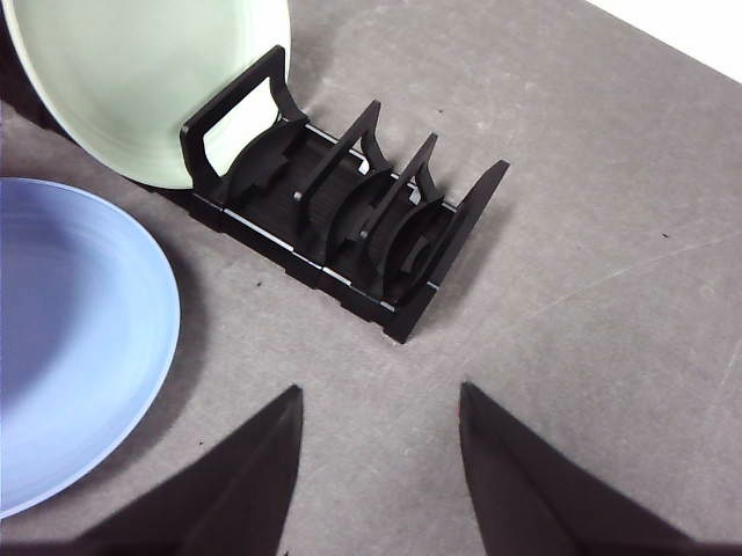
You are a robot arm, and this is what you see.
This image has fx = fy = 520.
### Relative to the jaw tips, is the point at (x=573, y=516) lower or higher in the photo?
In the photo, the point at (x=573, y=516) appears lower than the jaw tips.

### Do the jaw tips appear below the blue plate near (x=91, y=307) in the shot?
Yes.

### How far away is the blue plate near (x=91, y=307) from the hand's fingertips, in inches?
Something like 10.0in.

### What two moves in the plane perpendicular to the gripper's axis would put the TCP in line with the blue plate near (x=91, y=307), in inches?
Move 6.7in to the left and 2.3in down.

